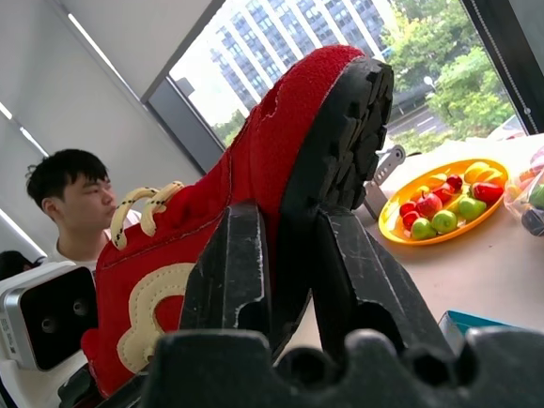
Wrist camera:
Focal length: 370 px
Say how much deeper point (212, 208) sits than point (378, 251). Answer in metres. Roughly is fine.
0.04 m

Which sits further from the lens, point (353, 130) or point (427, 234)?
point (427, 234)

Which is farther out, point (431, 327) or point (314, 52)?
point (314, 52)

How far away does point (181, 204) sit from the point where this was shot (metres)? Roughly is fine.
0.12 m

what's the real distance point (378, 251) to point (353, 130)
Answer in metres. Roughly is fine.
0.03 m

